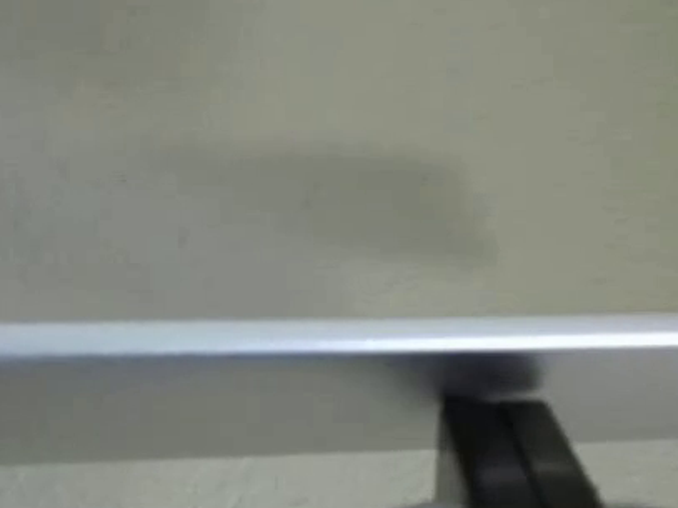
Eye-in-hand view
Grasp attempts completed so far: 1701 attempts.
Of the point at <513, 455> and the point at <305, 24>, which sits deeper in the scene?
the point at <305, 24>
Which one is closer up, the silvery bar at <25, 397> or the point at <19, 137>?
the silvery bar at <25, 397>
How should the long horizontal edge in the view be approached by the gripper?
Slowly, avoiding scratches or knocks.
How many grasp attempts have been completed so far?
A total of 1701 grasp attempts have been completed so far.
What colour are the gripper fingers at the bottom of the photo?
The gripper fingers are black.
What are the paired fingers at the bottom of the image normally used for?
Grasping and holding objects.
